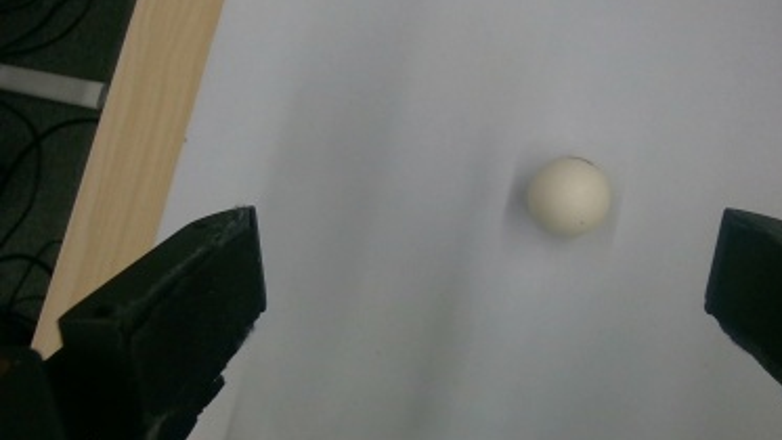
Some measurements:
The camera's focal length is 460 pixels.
Operator: Ignore everything else; how wide is the ball in centimeters?
Robot: To grasp the ball, the gripper must open about 4.1 cm.
